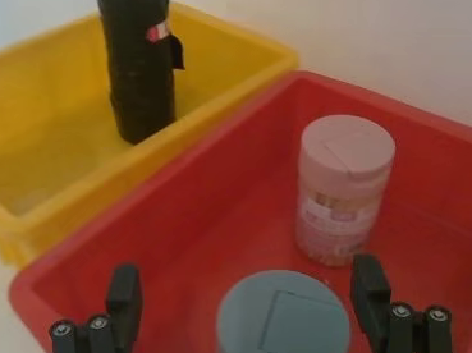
Prompt: Ignore everything else; how wide is the pink-lidded jar?
Response: 4.6 cm.

Prompt: Please tell me how long the pink-lidded jar is.
Response: 8.8 cm.

Prompt: Which is further off, the grey-blue round container or the pink-lidded jar?
Response: The pink-lidded jar.

Prompt: Find the real distance, not the image one, between the pink-lidded jar near [340, 187] and the grey-blue round container near [285, 322].
Response: 9.6 cm.

